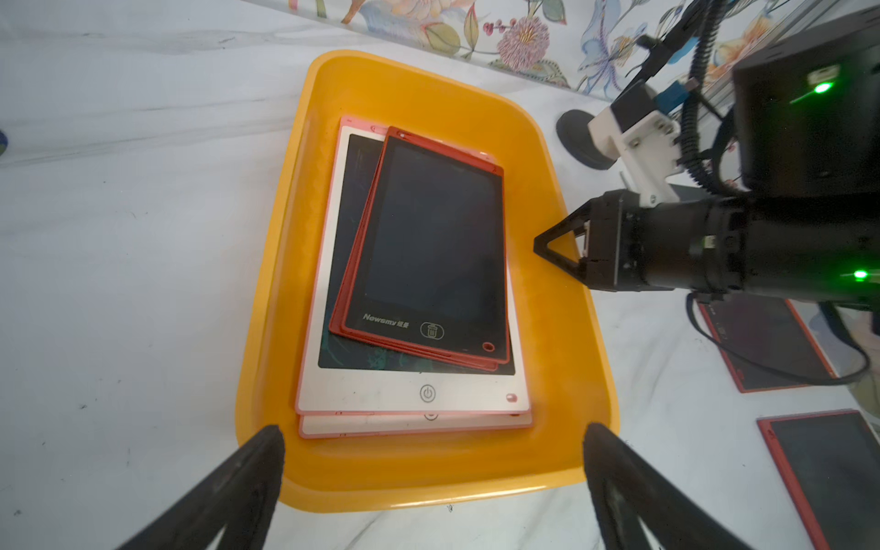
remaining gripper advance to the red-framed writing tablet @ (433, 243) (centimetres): 20.2
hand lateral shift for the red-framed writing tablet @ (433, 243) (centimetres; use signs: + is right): -0.2
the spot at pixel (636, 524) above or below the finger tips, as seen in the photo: below
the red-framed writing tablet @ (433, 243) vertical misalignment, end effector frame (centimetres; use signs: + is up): -2.1
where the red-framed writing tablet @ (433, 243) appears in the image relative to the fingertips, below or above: above
